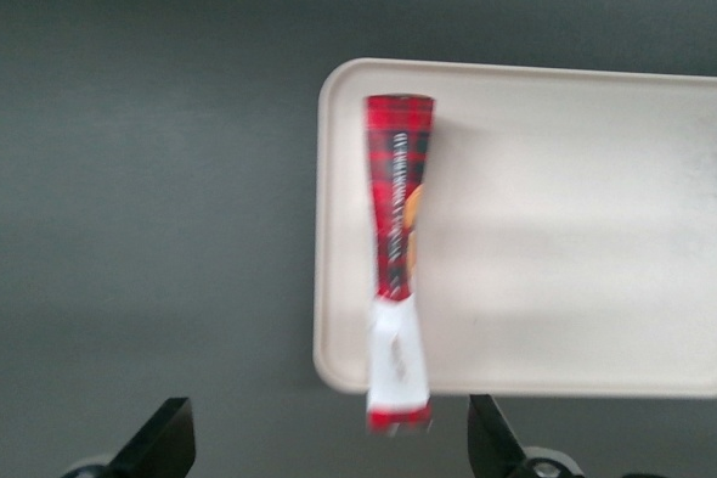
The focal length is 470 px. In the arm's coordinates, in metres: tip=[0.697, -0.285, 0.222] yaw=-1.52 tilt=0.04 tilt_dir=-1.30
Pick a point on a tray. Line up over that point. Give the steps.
Tray: at (583, 215)
Spot straight below the gripper: (335, 272)
Error right in the image ~ 0.194 m
Error up in the image ~ 0.043 m
Image right, in the arm's axes = (cos(yaw), sin(yaw)) = (cos(-1.52), sin(-1.52)) = (0.051, -0.999)
Image up, in the arm's axes = (-sin(yaw), cos(yaw)) = (0.999, 0.051)
Move = error right * image right + error up * image up = 0.194 * (0.051, -0.999) + 0.043 * (0.999, 0.051) = (0.053, -0.192) m
New position = tip + move = (0.697, -0.285) + (0.053, -0.192) = (0.750, -0.477) m
Length of the move = sqrt(0.053**2 + (-0.192)**2) = 0.199 m
Lined up before moving (within 0.02 m)? 0.199 >= 0.02, so no
